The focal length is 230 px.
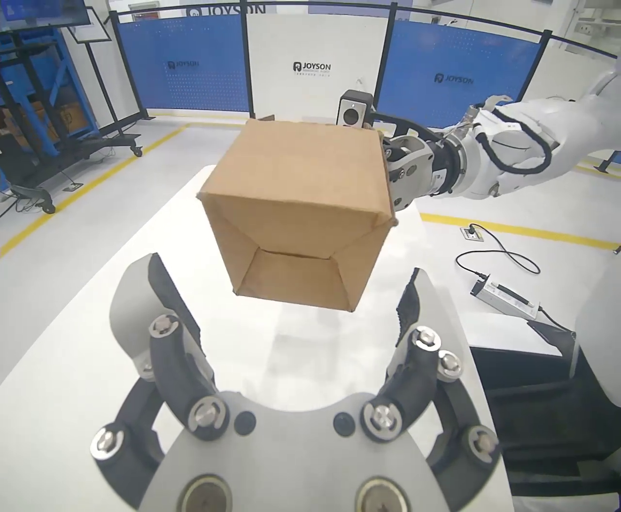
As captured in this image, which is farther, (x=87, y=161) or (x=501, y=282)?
(x=87, y=161)

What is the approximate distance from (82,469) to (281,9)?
342.1 centimetres

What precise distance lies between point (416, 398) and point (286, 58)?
317.1cm

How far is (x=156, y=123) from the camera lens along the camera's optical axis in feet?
9.43

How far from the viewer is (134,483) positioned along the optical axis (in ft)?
0.18

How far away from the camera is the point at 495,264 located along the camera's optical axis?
1311 mm

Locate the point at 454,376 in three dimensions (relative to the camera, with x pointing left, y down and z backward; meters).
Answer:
(-0.054, 0.040, -0.077)

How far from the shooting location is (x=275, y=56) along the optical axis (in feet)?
7.76

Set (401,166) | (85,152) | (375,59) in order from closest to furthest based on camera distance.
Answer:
(401,166), (85,152), (375,59)

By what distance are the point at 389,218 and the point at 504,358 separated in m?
0.74

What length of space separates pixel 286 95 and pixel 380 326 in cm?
306.8

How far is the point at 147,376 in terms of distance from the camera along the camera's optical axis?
0.08m

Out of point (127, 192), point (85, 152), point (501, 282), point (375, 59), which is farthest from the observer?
point (375, 59)

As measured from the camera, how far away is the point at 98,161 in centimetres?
207.7

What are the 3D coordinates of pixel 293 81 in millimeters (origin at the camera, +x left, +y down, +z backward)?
(43, -1998, -2518)

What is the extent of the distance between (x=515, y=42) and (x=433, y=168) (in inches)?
129.38

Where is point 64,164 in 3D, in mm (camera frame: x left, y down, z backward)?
(1897, -782, -1750)

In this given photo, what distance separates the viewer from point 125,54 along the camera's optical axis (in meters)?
2.49

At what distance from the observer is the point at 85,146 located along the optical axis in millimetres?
1896

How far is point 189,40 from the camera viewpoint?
234.7 centimetres

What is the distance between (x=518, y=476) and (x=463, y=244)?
1.25 meters

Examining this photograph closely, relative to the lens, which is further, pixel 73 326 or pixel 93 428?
pixel 73 326

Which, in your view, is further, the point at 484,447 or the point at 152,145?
the point at 152,145
